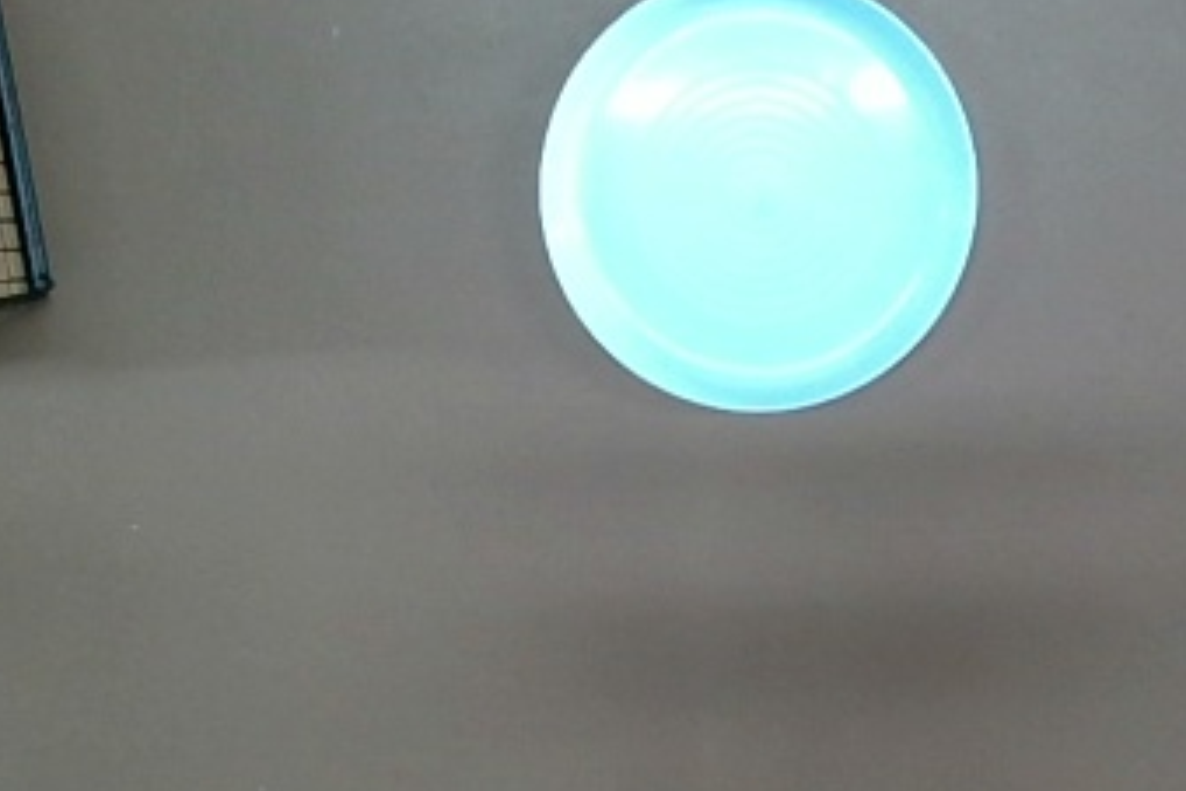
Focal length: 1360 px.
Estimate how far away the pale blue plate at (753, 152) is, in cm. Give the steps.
Physical size ≈ 18.7 cm
Edge pixels: (540, 190), (977, 190)
Size in the image = 977 - 540 = 437 px
Distance = focal length · physical size / size in the image = 1360 · 18.7 / 437 = 58.2 cm
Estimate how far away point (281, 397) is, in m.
0.612
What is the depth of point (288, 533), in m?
0.624
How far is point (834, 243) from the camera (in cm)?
58.7
